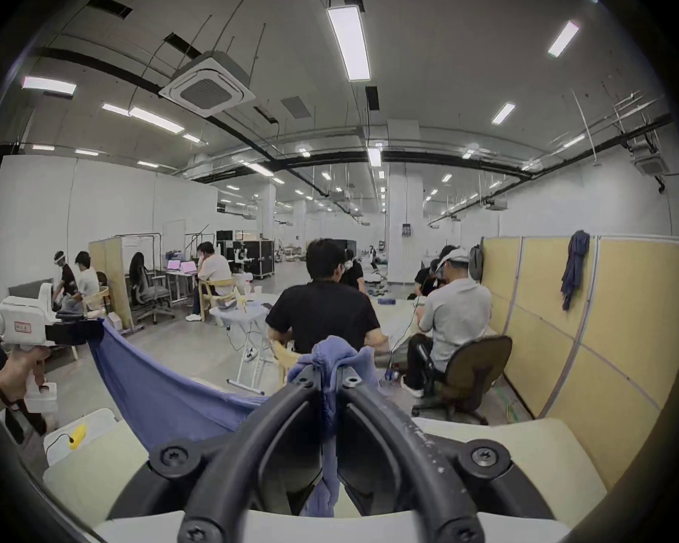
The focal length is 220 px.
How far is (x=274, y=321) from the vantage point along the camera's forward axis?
1.02 meters

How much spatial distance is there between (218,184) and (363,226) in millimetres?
5376

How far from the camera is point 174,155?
5.84 metres

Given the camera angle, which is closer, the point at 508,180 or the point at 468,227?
the point at 468,227

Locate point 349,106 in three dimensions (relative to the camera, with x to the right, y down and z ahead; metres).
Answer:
(0.316, -4.546, 4.812)

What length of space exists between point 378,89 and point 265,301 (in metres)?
5.72

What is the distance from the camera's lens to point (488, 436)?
0.57m

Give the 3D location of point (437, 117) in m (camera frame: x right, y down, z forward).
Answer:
(2.987, -4.624, 4.987)

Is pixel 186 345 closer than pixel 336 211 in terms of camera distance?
Yes

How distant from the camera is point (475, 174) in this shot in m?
6.00

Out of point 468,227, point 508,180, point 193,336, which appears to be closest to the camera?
point 193,336

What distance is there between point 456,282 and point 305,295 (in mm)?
866

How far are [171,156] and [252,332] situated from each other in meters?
8.60

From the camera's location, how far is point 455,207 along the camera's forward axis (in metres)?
6.72

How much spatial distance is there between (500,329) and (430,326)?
1317mm

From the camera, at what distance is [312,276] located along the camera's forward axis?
109.2 cm

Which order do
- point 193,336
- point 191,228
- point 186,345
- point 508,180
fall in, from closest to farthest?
point 186,345
point 193,336
point 191,228
point 508,180

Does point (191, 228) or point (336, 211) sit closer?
point (191, 228)

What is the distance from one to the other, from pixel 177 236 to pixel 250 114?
423.8cm

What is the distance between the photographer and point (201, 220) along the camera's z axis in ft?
16.98

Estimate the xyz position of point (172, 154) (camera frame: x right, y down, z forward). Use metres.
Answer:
(-6.284, -4.493, 5.734)

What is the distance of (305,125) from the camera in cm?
582.9

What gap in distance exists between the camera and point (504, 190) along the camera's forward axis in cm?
604.0
